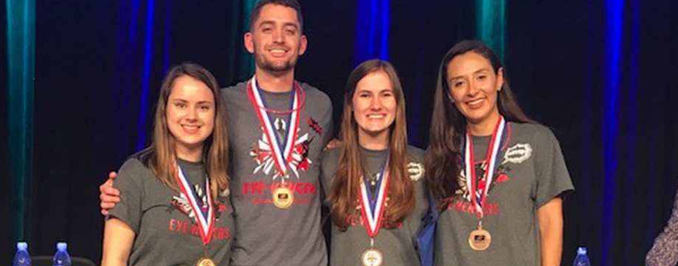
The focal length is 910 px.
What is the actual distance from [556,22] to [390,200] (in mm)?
2186

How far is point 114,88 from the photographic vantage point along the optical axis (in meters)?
5.26

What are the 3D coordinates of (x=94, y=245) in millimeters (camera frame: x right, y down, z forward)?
(-1421, 657, 5321)

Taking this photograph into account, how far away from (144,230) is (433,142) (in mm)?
1230

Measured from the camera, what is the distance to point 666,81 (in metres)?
5.26

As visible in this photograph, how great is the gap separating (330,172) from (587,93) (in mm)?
2130

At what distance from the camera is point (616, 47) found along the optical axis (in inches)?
207

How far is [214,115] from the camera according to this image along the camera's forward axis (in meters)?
3.60

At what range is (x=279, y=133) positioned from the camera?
3751 millimetres

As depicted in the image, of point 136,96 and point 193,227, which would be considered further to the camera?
point 136,96

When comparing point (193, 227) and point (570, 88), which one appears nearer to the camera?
point (193, 227)

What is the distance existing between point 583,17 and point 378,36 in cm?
119

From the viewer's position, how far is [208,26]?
17.4 ft

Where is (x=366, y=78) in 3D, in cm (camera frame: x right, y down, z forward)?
(11, -22, 372)

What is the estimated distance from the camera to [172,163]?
3.51 m

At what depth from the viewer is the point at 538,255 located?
3.61 metres

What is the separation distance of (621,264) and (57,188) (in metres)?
3.29

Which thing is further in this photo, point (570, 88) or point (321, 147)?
point (570, 88)

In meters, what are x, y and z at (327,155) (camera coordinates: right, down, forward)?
(-0.05, 0.09, 3.85)

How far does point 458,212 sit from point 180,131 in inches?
44.5

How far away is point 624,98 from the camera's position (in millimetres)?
5273
